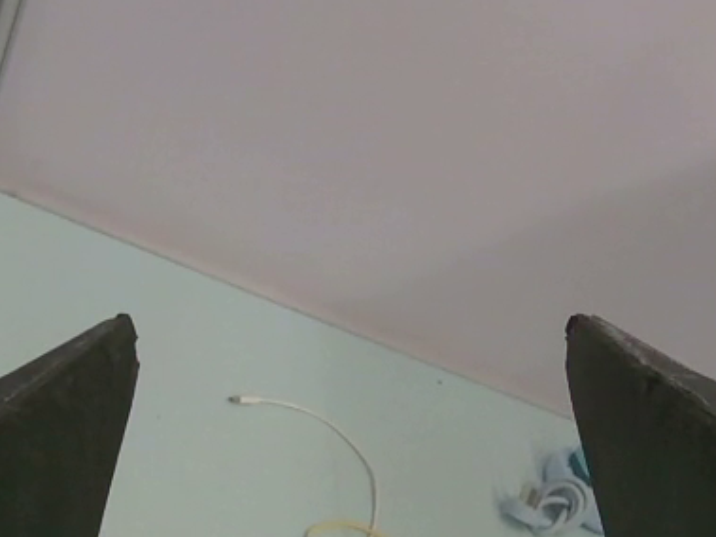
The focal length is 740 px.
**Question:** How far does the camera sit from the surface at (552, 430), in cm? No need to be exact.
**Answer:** Around 94 cm.

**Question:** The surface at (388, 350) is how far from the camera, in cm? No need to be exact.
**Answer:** Around 91 cm.

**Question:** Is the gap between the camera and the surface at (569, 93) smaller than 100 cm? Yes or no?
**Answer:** Yes.

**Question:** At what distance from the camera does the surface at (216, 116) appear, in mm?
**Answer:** Around 770 mm.

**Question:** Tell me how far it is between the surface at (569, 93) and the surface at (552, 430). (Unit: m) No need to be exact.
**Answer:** Around 0.43 m.

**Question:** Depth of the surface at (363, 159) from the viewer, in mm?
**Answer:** Around 801 mm.

